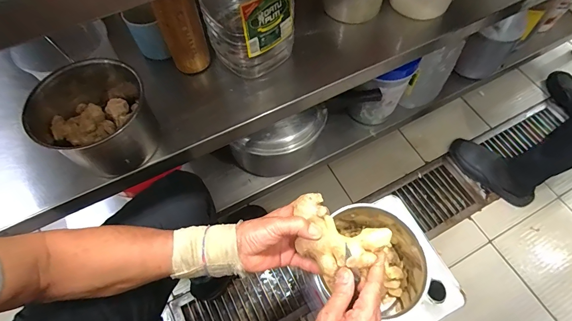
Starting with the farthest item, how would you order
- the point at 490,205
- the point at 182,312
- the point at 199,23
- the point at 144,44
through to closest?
the point at 490,205 > the point at 182,312 > the point at 144,44 > the point at 199,23

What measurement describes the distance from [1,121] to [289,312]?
2.640ft

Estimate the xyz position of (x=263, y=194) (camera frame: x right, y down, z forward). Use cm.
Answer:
(-6.2, 9.1, 85.8)

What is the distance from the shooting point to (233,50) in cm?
55.7

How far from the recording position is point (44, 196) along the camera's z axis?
20.14 inches

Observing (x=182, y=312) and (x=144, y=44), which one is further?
(x=182, y=312)

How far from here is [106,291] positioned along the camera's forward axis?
0.41m

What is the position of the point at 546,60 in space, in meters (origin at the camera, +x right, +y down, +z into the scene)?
(1.092, -0.421, 1.334)

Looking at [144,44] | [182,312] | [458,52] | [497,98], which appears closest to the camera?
[144,44]

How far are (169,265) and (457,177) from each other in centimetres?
102.4

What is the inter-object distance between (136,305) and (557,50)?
5.776ft

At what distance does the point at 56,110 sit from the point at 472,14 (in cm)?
80.4

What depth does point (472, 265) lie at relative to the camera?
965 millimetres

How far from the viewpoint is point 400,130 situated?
116.8cm

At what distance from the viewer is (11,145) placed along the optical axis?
531 millimetres

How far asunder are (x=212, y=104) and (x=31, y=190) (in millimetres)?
324

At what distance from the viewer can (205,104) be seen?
593 mm

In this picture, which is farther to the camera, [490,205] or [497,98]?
[497,98]

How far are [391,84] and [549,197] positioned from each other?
2.500 ft

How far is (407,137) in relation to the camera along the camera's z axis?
1167 millimetres

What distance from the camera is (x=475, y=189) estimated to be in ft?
3.56

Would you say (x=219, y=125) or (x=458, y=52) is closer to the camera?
(x=219, y=125)

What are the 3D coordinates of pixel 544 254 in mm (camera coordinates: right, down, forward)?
(805, 292, 989)
